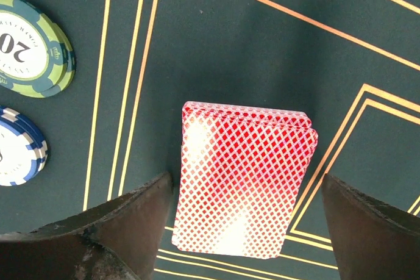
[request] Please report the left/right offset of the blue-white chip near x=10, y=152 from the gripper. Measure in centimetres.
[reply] Left 11.8cm
